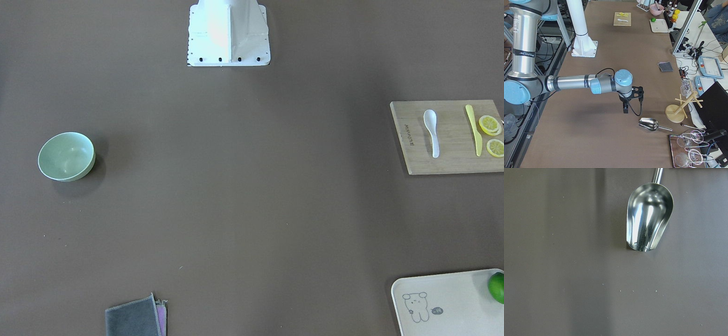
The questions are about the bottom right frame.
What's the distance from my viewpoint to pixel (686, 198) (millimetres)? 386 millimetres
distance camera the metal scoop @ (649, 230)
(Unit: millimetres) 360 millimetres
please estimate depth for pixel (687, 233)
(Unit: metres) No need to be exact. 0.38 metres
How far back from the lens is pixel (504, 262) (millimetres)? 387 millimetres
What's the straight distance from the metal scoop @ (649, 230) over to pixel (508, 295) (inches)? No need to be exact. 14 inches
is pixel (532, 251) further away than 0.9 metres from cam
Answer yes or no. no
